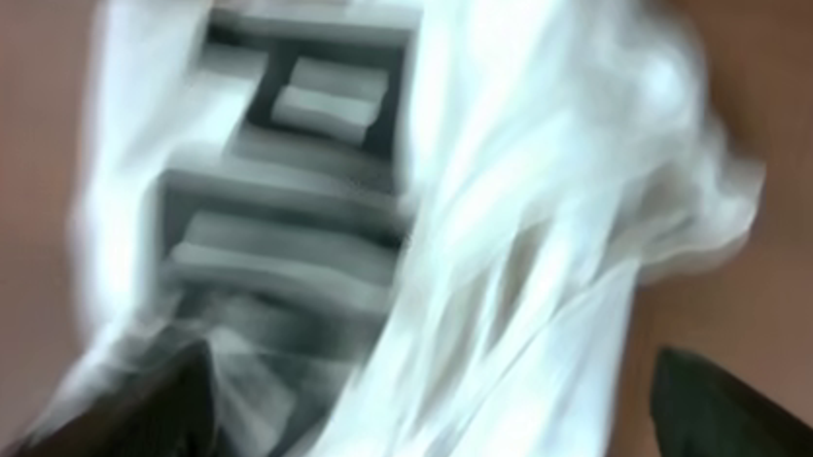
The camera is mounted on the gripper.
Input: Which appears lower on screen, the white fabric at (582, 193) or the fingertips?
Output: The fingertips
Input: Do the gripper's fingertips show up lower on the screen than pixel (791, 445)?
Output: No
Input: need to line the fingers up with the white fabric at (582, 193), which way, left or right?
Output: Right
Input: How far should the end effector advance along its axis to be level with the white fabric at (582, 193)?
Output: 3.2 inches
